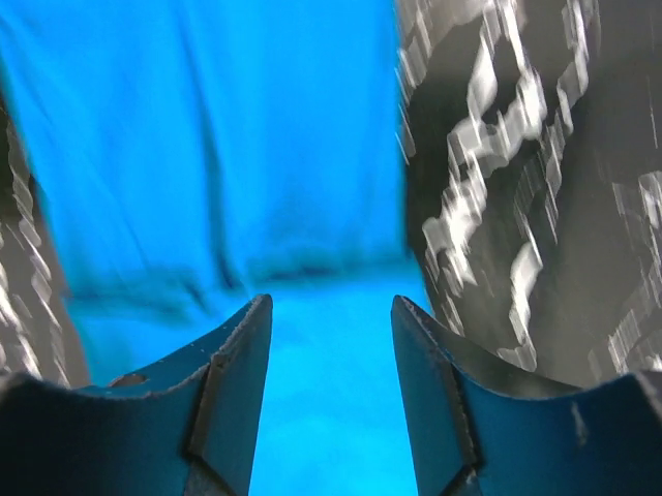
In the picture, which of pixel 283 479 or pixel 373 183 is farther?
pixel 283 479

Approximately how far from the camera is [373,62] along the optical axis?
0.708 ft

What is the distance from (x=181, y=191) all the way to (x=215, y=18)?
0.098m

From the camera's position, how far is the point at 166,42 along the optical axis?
22.7cm

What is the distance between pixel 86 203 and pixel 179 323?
0.098 meters

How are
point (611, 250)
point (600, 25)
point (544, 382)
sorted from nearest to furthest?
point (544, 382), point (600, 25), point (611, 250)

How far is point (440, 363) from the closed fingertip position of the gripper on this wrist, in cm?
6.7

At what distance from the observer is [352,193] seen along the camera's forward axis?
231 mm

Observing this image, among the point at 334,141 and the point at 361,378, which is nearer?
the point at 334,141

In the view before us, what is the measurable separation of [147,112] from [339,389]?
0.674 feet

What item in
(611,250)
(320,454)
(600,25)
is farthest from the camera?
(320,454)

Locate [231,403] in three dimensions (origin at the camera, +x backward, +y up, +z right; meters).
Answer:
(-0.092, -0.035, -0.024)

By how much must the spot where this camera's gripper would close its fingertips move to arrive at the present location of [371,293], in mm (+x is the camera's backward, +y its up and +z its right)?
(-94, -6, 24)

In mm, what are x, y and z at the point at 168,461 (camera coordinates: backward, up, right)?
(-61, -32, -25)

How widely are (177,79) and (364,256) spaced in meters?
0.148

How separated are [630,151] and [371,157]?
0.448 feet

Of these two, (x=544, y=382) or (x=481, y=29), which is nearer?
(x=544, y=382)

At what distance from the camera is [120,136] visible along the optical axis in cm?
24.3

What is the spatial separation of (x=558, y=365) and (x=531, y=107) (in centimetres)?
15.1

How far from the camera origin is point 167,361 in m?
0.088

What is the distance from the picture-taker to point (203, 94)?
229 millimetres

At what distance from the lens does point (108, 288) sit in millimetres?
270

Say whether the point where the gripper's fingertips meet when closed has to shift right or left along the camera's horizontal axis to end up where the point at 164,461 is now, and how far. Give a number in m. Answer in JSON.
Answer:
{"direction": "left", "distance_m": 0.024}

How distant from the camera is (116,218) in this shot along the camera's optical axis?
10.11 inches

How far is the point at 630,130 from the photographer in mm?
210

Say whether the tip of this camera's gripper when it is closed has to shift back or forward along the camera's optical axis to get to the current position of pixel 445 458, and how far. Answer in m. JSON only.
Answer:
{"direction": "back", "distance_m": 0.069}

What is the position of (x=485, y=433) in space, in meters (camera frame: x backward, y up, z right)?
(-0.059, -0.027, 0.022)
